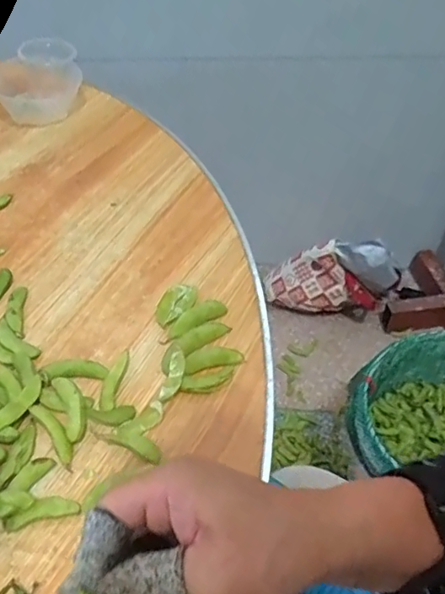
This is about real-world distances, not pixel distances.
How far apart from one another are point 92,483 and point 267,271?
1.225 m

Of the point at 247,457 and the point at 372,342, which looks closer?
the point at 247,457

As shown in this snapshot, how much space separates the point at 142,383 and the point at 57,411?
6.1cm

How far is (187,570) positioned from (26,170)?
1.580 feet

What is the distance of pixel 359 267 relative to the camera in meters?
1.275

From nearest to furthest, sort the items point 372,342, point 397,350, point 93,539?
point 93,539, point 397,350, point 372,342

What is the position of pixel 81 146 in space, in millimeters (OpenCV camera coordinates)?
(-158, -168, 592)

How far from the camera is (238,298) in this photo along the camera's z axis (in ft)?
1.412

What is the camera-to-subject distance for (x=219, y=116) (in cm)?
184.6

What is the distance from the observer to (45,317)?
423 millimetres

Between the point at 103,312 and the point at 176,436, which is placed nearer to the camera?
the point at 176,436

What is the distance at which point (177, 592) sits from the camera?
0.680 ft

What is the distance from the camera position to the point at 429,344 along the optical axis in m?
0.905

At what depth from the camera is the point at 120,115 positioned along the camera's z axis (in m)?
0.635

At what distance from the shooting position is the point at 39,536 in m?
0.303

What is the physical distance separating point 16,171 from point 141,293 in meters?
0.240

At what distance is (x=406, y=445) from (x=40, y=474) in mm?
688

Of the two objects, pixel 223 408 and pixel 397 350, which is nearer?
pixel 223 408

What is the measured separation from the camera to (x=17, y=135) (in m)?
0.622

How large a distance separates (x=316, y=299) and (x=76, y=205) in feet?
2.998

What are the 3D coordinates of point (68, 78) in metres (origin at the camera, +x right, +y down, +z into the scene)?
(-0.193, -0.272, 0.664)

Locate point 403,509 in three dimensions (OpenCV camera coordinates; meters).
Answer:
(0.083, 0.097, 0.244)

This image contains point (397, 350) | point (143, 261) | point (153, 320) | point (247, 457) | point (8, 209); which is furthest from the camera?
point (397, 350)
